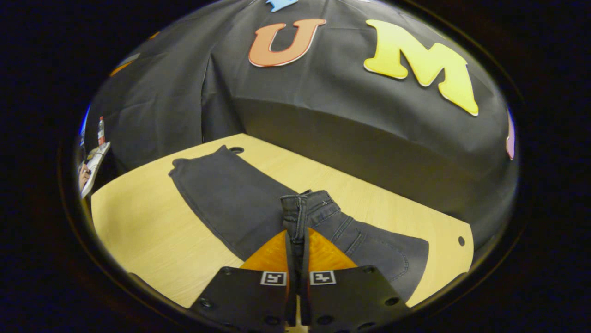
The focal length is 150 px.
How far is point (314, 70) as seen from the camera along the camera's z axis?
1.190ft

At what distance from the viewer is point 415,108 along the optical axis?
0.275m

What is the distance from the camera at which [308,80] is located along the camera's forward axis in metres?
0.387

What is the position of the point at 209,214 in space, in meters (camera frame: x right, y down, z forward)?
(-0.170, 0.098, 0.245)

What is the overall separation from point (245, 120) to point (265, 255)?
0.657 metres

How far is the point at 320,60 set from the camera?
33.5 cm

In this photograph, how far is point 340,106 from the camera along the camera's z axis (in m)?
0.388

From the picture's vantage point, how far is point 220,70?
0.537m

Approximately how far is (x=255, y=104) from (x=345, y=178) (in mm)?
474

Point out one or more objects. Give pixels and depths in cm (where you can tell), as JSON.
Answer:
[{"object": "black cloth wall", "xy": [351, 138], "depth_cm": 43.2}, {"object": "pale wooden table", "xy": [138, 222]}, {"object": "bottle", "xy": [100, 132]}, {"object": "waistband", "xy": [304, 203]}]

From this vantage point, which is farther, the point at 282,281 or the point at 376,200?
the point at 376,200

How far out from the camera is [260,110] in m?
0.538

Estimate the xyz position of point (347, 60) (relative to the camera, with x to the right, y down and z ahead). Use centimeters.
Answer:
(14.8, -35.5, 29.9)

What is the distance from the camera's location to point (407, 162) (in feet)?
1.217

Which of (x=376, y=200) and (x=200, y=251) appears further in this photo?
(x=376, y=200)

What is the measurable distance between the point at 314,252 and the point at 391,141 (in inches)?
16.03

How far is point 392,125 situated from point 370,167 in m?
0.181
